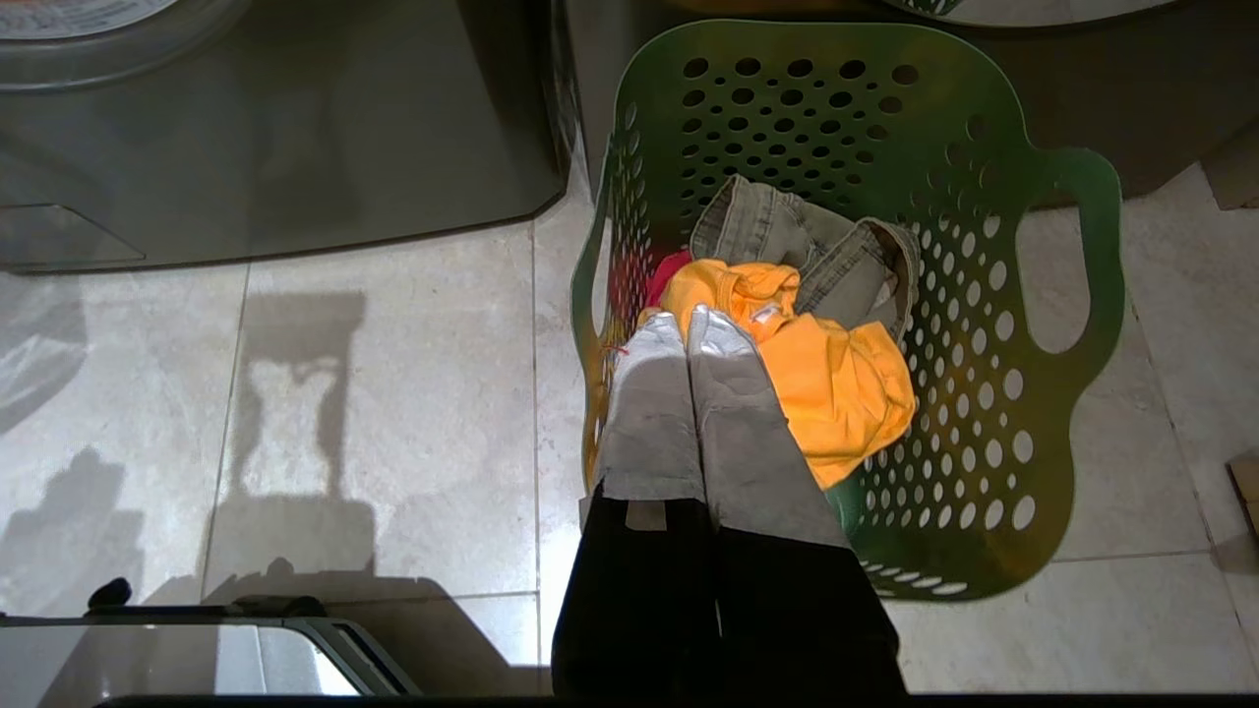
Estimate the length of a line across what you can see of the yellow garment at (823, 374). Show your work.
Physical span: about 20.3 cm
Endpoints: (719, 260), (886, 444)
Span in pixels = sqrt((886 - 719)^2 + (444 - 260)^2) = 248 px
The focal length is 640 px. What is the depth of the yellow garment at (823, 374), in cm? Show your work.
Depth = focal length * physical span / span in pixels = 640 * 20.3 / 248 = 52.4 cm
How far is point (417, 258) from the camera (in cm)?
73.2
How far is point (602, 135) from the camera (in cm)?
59.1
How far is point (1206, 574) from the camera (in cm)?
60.5
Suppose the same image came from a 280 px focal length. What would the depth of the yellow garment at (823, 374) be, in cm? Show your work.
Depth = focal length * physical span / span in pixels = 280 * 20.3 / 248 = 22.9 cm
